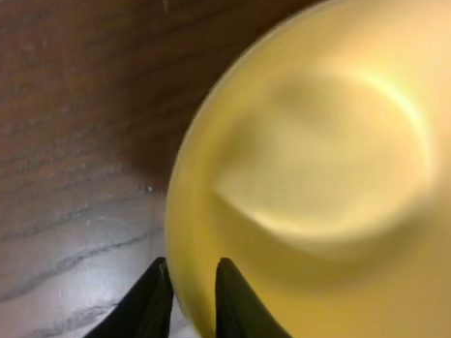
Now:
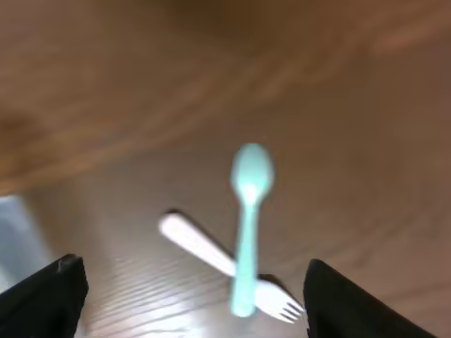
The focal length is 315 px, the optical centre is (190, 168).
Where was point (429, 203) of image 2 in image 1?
out of view
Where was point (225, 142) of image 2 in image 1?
out of view
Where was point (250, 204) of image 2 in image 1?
out of view
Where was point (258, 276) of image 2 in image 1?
out of view
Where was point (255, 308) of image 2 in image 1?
out of view
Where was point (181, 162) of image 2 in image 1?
out of view
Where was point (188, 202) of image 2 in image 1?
out of view
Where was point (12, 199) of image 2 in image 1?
out of view
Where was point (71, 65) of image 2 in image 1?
out of view
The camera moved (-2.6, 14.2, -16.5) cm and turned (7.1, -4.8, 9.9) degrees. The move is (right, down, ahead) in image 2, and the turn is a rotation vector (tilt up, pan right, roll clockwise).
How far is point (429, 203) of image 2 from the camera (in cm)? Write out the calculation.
Same point in image 1: out of view, so can't triangulate
Depth by eye ≈ 29.0 cm
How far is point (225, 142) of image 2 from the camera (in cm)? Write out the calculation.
Same point in image 1: out of view, so can't triangulate
Depth by eye ≈ 29.1 cm
